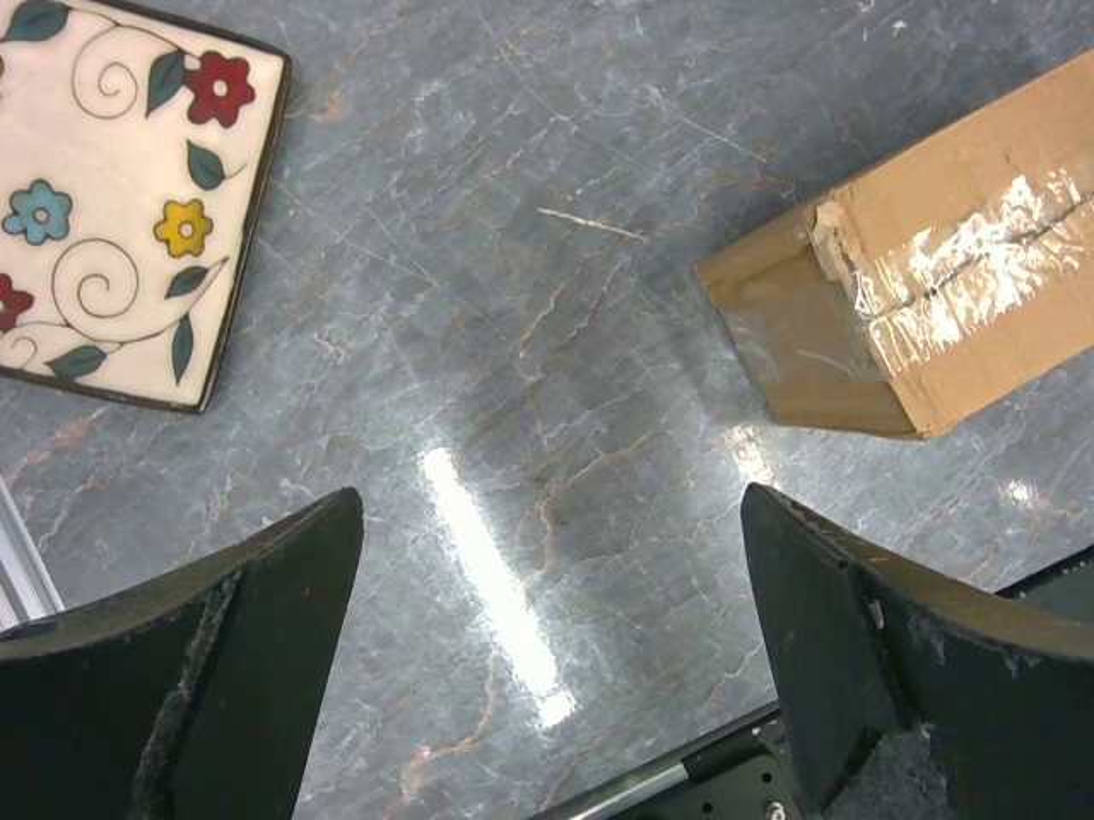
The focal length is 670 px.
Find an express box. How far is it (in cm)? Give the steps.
Location: (923, 291)
Edge pixels: (891, 157), (1015, 389)
Apparent size = √((1015 - 891)² + (389 - 157)²) = 263 px
Real size ≈ 11.0 cm
Depth = focal length × real size / apparent size = 670 × 11.0 / 263 = 28.0 cm
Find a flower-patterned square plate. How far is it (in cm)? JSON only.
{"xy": [120, 188], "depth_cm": 37.6}
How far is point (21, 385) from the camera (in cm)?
38.3
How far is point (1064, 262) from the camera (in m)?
0.278
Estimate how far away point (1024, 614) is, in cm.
7.9
